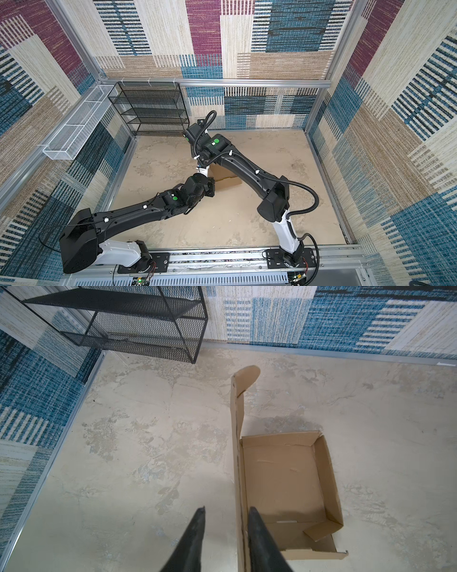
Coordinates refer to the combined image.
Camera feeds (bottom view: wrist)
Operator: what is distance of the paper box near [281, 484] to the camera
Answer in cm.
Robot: 33.4 centimetres
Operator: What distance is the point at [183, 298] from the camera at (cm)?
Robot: 34.8 centimetres
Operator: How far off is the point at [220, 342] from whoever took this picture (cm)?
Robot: 47.2 centimetres
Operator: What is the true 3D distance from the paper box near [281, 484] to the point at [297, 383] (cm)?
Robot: 22.9 centimetres
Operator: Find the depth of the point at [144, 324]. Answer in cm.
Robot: 46.5 centimetres
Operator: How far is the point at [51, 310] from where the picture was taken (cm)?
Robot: 43.0 centimetres
